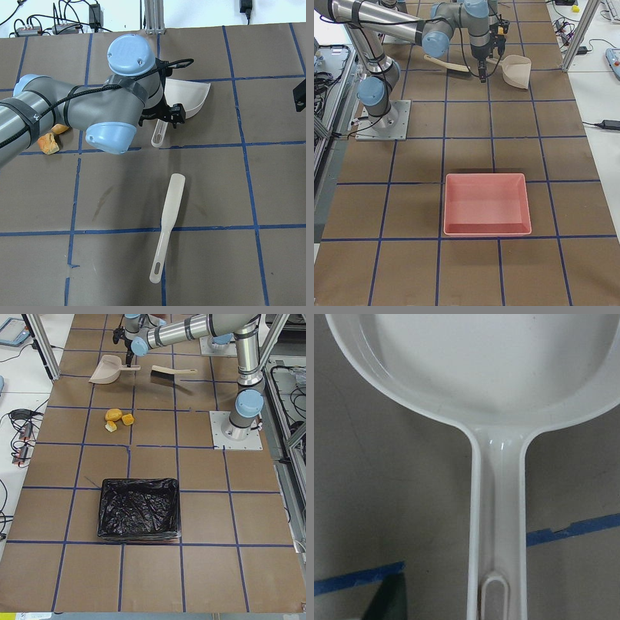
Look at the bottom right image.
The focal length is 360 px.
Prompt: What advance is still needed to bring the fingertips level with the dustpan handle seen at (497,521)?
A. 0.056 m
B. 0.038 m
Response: B. 0.038 m

